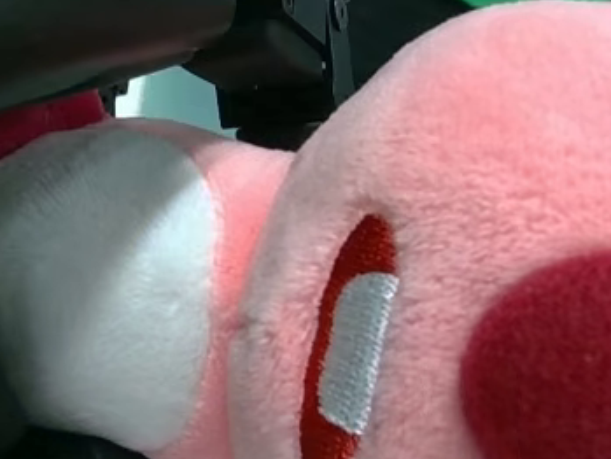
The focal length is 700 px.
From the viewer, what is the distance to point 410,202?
74mm

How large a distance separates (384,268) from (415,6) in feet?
1.74

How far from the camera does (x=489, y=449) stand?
0.07 meters

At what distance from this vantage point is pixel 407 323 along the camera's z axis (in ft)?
0.23

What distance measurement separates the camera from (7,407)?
0.282ft

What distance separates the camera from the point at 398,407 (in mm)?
71

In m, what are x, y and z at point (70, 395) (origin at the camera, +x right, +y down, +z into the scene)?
(-0.030, 0.022, 0.088)

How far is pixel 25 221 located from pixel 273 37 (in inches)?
2.15

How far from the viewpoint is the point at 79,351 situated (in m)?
0.09

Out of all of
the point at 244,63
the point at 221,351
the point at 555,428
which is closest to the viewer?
the point at 555,428

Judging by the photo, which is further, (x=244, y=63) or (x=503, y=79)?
(x=244, y=63)

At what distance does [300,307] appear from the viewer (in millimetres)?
79

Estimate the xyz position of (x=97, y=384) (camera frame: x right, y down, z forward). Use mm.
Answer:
(-27, 20, 88)

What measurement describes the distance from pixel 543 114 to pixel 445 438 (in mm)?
34

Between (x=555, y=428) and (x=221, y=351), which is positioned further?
(x=221, y=351)

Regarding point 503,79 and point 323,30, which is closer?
point 503,79

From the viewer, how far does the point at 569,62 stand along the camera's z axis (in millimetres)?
75

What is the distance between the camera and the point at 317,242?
0.08 metres

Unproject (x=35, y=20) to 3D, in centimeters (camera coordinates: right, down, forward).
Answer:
(-2.7, -2.1, 6.7)

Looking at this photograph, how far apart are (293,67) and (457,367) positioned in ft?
0.25

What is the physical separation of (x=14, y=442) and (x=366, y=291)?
50mm

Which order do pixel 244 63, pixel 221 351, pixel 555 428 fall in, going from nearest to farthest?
pixel 555 428, pixel 221 351, pixel 244 63

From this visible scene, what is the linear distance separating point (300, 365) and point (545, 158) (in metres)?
0.03
